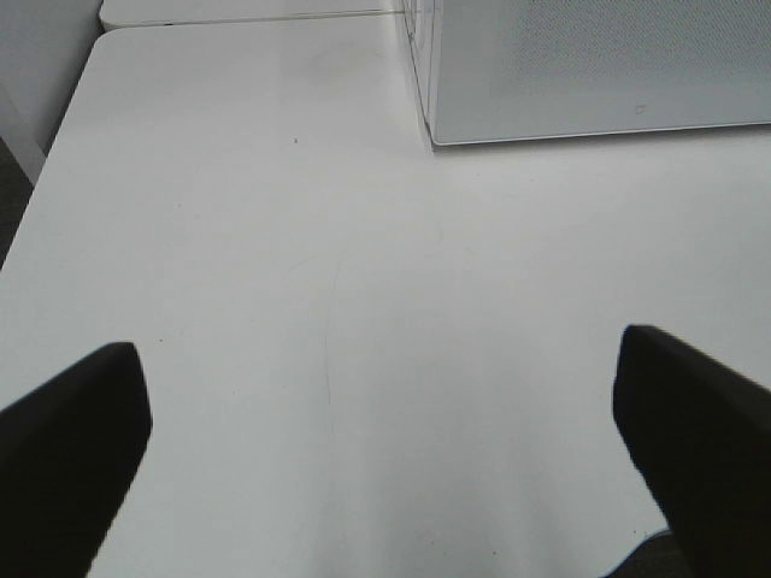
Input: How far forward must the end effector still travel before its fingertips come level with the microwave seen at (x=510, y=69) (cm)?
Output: Around 39.4 cm to go.
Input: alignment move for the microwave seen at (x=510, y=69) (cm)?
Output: Adjust 10.6 cm right and 4.8 cm up.
